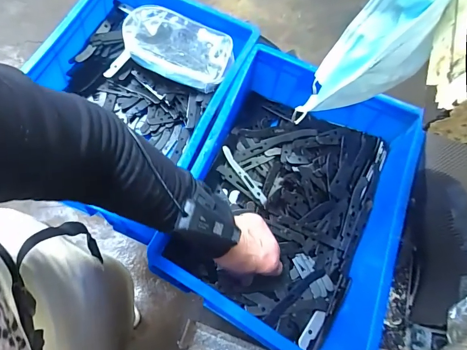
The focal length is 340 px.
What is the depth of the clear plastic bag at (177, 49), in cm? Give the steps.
Opposite edges: (123, 22), (228, 68)
Physical size ≈ 20.7 cm
Apparent size = √((228 - 123)² + (68 - 22)²) = 115 px
Distance = focal length × physical size / apparent size = 340 × 20.7 / 115 = 61.2 cm
